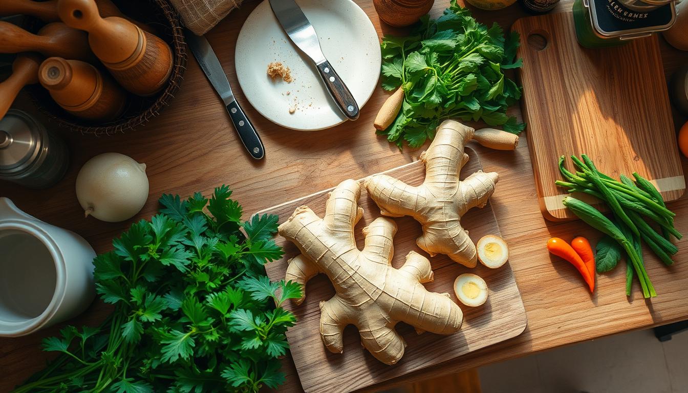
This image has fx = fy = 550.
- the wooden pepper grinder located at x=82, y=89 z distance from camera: 25 inches
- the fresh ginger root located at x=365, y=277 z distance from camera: 27 inches
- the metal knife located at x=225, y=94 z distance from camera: 30 inches
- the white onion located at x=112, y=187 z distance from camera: 27 inches
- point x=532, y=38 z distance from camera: 31 inches
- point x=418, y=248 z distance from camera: 29 inches
